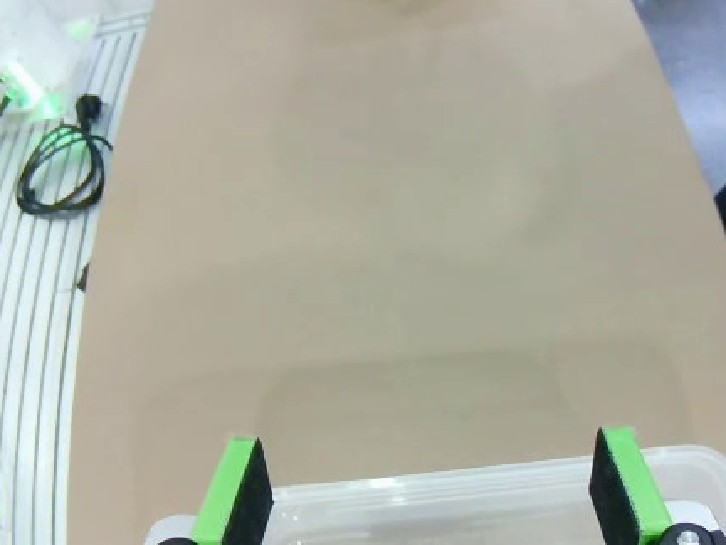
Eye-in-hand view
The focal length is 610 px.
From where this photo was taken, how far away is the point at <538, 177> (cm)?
Maybe 53.9cm.
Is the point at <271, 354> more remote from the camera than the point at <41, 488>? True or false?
False
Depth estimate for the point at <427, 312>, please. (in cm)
Close to 49.4cm.
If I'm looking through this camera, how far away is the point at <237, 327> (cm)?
Looks like 51.1cm.
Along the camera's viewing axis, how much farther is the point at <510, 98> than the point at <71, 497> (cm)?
Something like 12.4cm.
